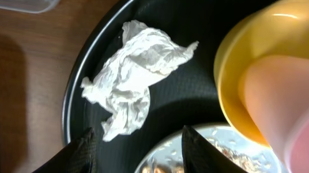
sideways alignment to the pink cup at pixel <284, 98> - right 0.086 meters
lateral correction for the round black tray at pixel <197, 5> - right
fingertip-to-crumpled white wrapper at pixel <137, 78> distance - 0.068 meters
